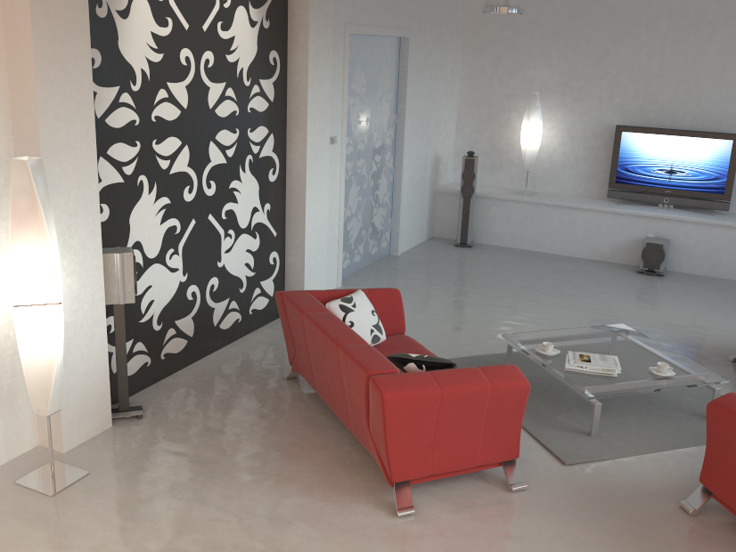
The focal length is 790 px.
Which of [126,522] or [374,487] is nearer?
[126,522]

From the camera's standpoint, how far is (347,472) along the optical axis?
4.56 m

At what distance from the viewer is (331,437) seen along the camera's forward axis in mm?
4958

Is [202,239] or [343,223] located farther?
[343,223]

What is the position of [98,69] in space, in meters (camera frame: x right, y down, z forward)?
(-1.60, -1.23, 4.67)

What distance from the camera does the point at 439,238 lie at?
10.3 meters

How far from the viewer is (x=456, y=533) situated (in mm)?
4033

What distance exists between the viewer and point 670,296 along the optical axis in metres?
8.20

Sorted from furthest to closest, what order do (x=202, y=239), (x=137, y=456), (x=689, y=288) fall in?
(x=689, y=288)
(x=202, y=239)
(x=137, y=456)

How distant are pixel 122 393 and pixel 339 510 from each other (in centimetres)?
174

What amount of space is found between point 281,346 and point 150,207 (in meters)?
1.70

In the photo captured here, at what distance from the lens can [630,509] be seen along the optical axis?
4.32 metres

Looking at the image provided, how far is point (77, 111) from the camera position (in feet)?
14.2

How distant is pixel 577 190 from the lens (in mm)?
9998

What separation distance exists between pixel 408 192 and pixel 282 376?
410cm

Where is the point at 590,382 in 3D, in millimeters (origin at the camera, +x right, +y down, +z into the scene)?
(1465, 702, 5231)

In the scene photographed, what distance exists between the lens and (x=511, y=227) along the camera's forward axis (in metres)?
9.87

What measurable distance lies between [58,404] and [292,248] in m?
3.03

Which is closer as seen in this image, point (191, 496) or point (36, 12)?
point (36, 12)

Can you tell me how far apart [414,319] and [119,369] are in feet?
9.73

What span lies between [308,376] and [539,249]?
527 cm

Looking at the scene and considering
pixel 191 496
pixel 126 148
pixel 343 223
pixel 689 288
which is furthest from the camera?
pixel 689 288

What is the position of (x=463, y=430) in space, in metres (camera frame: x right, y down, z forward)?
(0.52, 0.84, 4.30)
